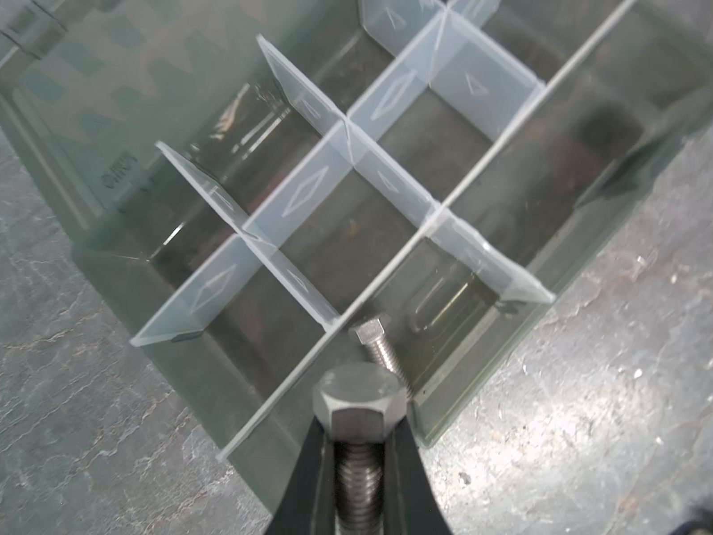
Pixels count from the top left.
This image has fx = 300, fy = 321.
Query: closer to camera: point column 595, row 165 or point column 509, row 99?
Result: point column 509, row 99
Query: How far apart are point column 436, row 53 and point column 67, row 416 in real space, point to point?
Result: 32.0 cm
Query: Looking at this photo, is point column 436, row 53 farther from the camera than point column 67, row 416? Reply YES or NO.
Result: NO
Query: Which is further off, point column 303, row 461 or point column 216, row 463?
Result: point column 216, row 463
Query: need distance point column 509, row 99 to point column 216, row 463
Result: 26.4 cm
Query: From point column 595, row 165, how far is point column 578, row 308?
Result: 8.5 cm
